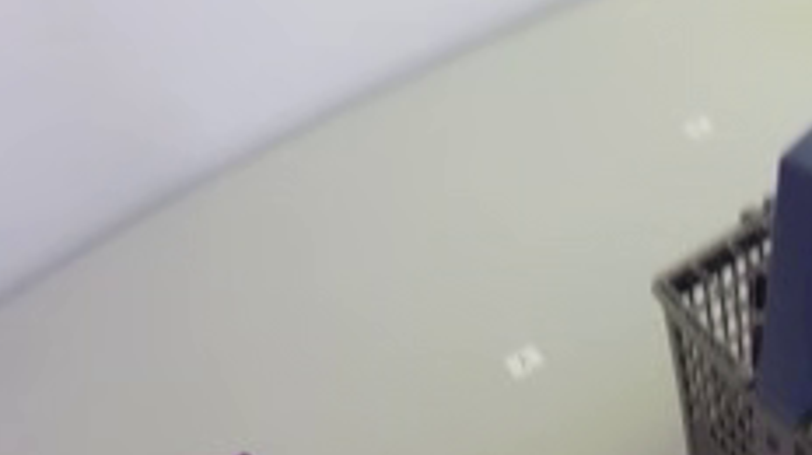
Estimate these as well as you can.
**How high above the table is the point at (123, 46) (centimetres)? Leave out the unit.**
14.6

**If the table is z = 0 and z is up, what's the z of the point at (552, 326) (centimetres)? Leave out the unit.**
0.0

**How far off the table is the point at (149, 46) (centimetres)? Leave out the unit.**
13.5

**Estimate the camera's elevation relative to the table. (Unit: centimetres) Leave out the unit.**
31.8

